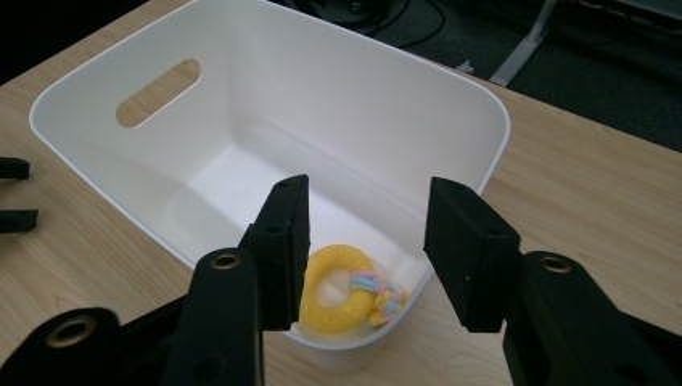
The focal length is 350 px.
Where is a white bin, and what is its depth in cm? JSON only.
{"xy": [311, 102], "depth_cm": 33.1}
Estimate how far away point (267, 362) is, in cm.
26.6
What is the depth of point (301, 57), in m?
0.30
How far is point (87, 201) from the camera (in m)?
0.35
